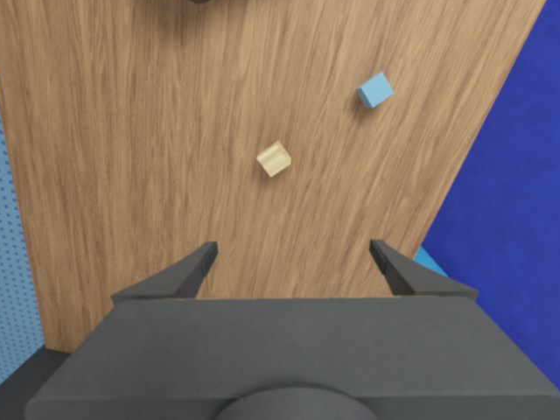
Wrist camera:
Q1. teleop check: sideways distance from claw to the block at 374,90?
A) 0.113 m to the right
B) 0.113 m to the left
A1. A

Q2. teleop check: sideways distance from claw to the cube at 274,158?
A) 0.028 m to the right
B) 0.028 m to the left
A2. B

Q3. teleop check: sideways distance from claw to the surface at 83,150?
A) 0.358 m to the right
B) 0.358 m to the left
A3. B

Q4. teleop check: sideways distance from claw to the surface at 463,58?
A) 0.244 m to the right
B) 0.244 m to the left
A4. A

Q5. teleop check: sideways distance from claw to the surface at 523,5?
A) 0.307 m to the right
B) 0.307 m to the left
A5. A

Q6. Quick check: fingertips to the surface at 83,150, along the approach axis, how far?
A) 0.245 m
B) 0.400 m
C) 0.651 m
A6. A

